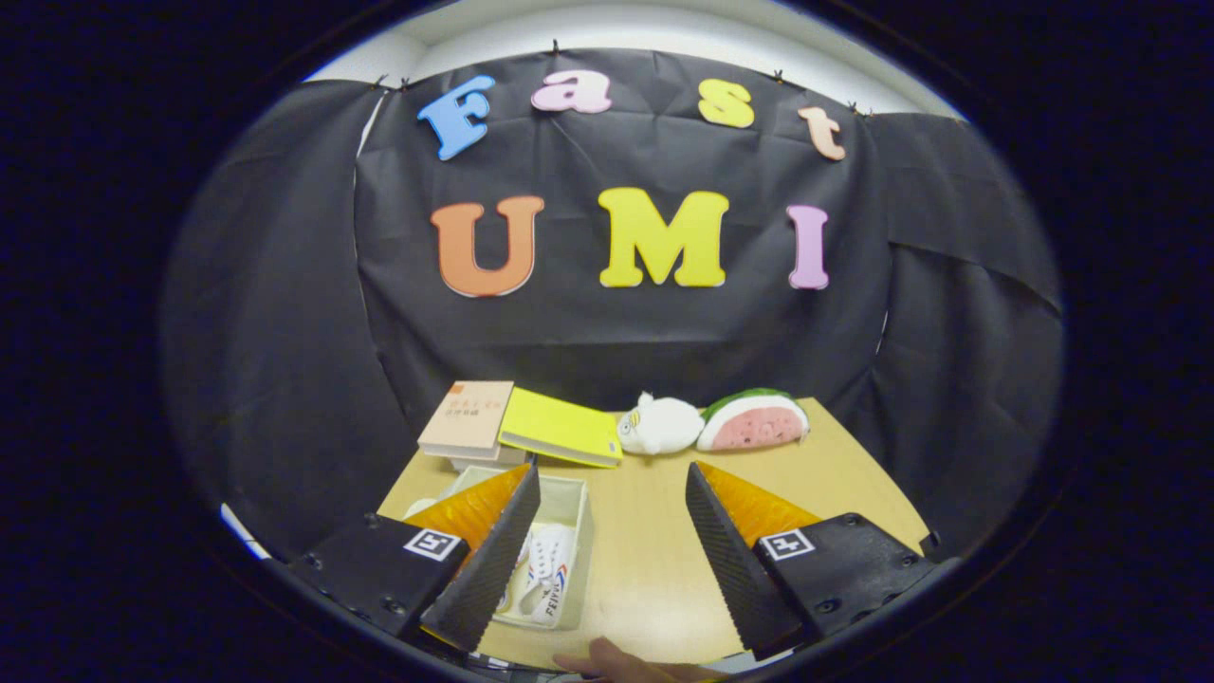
### If image x increased to the left instead, would the x of the watermelon-slice plush minus the x of the yellow notebook be negative or positive? Return JSON.
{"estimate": "negative"}

### Suppose the white plush toy and the tan book switched positions. On which side of the white plush toy would the tan book then be, left or right? Return JSON.
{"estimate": "right"}

### Is the watermelon-slice plush's center x pixel coordinate greater than the tan book's? Return JSON.
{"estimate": "yes"}

